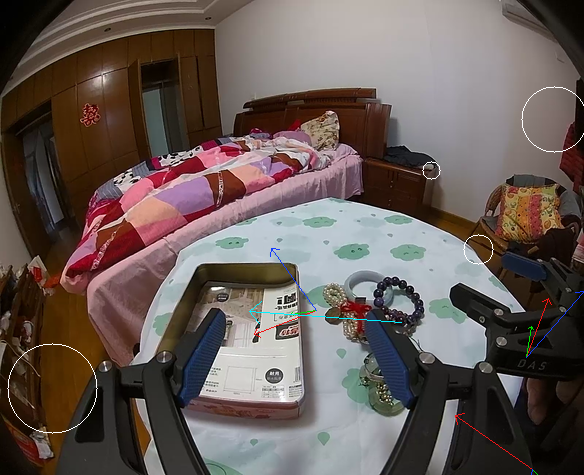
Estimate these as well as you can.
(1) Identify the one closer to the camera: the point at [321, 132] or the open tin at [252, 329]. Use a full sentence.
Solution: Comparing the point at [321, 132] and the open tin at [252, 329], the smaller distance from the camera belongs to the open tin at [252, 329].
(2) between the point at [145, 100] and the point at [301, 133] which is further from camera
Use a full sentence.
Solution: Of the point at [145, 100] and the point at [301, 133], the one sitting further away is the point at [145, 100].
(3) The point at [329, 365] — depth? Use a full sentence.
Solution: The picture puts the point at [329, 365] at a depth of 0.22 m.
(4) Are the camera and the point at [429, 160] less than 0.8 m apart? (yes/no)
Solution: no
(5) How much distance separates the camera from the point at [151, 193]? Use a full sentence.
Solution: From the look of it, the point at [151, 193] is 0.90 m from the camera.
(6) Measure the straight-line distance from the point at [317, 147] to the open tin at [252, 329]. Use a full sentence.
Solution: The vector from the point at [317, 147] to the open tin at [252, 329] has a length of 1.67 m.
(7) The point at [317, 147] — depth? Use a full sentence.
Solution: The estimated depth of the point at [317, 147] from the camera is 1.64 m.
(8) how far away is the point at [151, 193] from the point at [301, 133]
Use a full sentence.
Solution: From the point at [301, 133] to the point at [151, 193] it is 1.26 m.
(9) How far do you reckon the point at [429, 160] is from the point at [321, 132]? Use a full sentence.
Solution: As the crow flies, the point at [429, 160] to the point at [321, 132] is 0.90 m.
